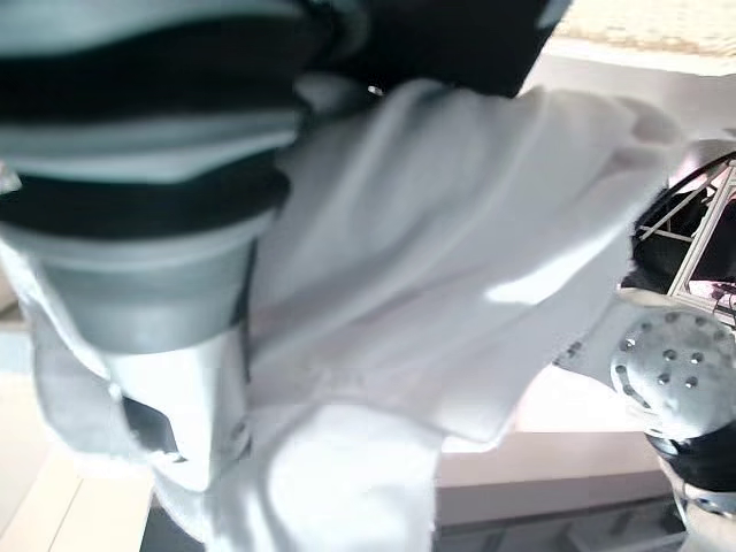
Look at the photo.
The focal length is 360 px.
Q1. I'm trying to tell which is farther from the camera, the spot at (366, 183) or the spot at (346, 407).
A: the spot at (366, 183) B: the spot at (346, 407)
A1. B

Q2. What distance is the spot at (409, 178) from the camera at?
A: 247 millimetres B: 44 millimetres C: 139 millimetres D: 78 millimetres
A2. D

Q3. Estimate depth: the spot at (426, 282).
A: 119 millimetres B: 291 millimetres C: 186 millimetres D: 455 millimetres
A3. A

Q4. what depth is the spot at (151, 345) at
A: 20 millimetres B: 42 millimetres C: 180 millimetres D: 87 millimetres
A4. D

Q5. What's the distance from my viewpoint to the spot at (393, 350)?
A: 99 millimetres B: 48 millimetres
A5. A

Q6. How far is the spot at (193, 378) from me, looking through this camera?
A: 97 millimetres B: 204 millimetres
A6. A

